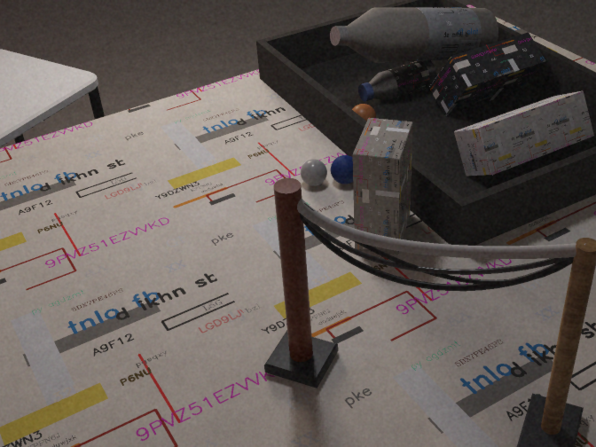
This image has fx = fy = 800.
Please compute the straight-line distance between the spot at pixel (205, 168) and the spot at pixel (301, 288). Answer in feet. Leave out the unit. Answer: 1.5
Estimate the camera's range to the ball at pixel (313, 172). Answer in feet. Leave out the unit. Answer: 3.8
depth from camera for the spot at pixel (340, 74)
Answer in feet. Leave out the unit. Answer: 4.8
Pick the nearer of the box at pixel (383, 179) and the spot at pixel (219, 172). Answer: box at pixel (383, 179)
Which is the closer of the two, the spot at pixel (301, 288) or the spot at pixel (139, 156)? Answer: spot at pixel (301, 288)
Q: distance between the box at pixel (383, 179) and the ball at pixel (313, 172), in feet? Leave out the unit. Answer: 0.6
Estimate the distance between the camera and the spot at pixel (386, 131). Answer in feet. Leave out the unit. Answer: 3.3
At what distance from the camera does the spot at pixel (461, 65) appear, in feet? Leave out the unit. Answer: 4.1
